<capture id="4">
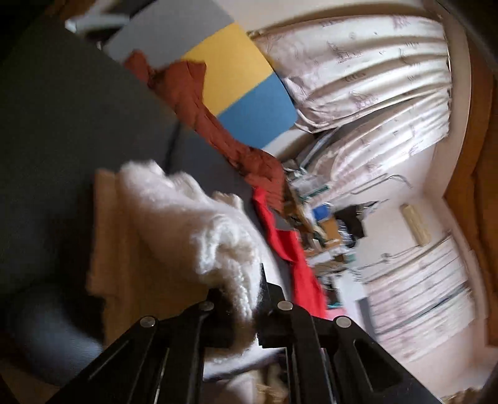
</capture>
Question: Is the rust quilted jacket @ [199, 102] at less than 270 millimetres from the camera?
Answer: No.

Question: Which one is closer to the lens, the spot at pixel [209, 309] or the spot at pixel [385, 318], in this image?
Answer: The spot at pixel [209, 309].

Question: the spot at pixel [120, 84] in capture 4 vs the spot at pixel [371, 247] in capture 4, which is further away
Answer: The spot at pixel [371, 247] in capture 4.

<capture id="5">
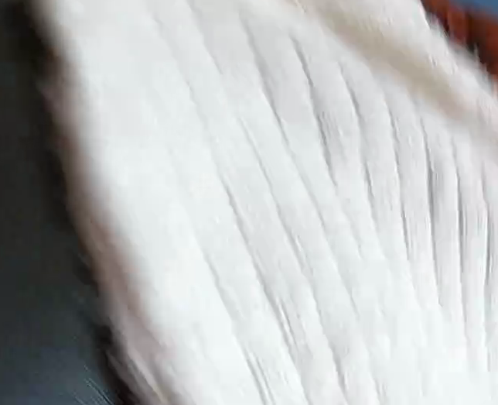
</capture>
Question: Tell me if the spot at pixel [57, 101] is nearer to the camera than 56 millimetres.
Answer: No.

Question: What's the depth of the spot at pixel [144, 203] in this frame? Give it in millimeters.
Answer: 119 millimetres.

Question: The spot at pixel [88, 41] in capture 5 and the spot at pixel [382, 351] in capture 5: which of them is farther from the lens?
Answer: The spot at pixel [382, 351] in capture 5.

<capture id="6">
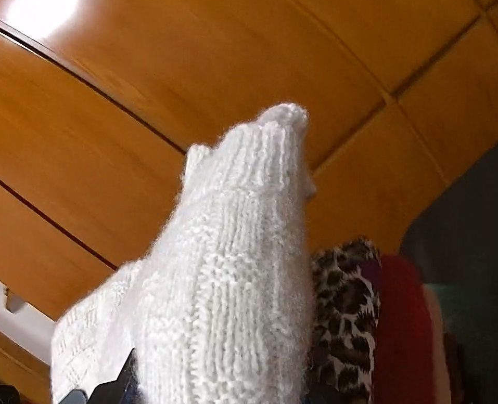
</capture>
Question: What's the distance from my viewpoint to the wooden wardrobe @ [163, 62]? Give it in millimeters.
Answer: 601 millimetres.

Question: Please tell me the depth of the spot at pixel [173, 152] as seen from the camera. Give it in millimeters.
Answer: 673 millimetres.

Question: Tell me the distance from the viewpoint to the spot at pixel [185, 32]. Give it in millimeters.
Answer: 574 millimetres.

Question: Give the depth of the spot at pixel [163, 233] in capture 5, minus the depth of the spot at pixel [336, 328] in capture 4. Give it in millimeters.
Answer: 55 millimetres.

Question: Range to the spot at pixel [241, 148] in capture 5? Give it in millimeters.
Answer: 145 millimetres.

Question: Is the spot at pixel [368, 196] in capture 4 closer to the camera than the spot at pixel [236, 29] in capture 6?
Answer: No.

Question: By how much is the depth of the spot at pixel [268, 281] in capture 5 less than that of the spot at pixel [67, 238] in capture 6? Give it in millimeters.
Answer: 638 millimetres.

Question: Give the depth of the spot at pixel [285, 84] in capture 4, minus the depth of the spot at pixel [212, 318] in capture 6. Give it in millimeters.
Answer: 842 millimetres.

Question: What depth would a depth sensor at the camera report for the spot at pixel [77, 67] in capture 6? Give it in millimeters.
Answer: 595 millimetres.

